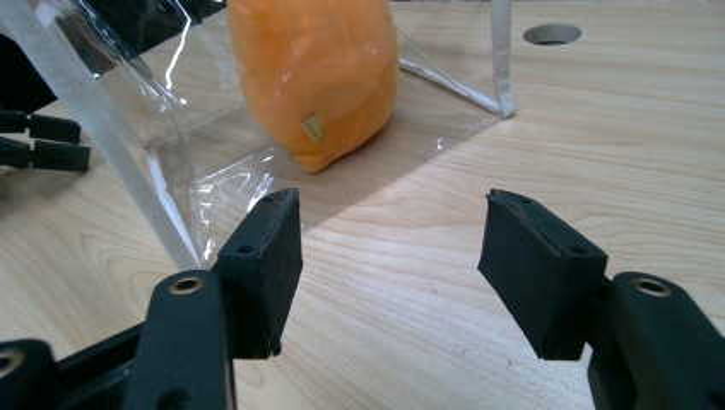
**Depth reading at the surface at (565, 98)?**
277 millimeters

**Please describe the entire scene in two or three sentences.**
A light wood-patterned surface fills most of the view, with the two black jaws of a gripper reaching in from the lower left and lower right. Beyond them, a soft-looking orange object with a small tag lies in a transparent plastic bag with pale edging. Part of another black, jointed device is visible at the left edge, and a round hole is visible in the surface at the upper right.

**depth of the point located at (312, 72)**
210 millimeters

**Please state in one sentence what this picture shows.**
The picture shows a black two-fingered gripper facing a plush-looking orange object in a clear plastic bag on a wooden table.

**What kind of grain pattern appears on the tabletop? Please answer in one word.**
Wood

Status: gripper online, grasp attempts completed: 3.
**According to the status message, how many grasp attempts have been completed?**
The status message reports that 3 grasp attempts have been completed.

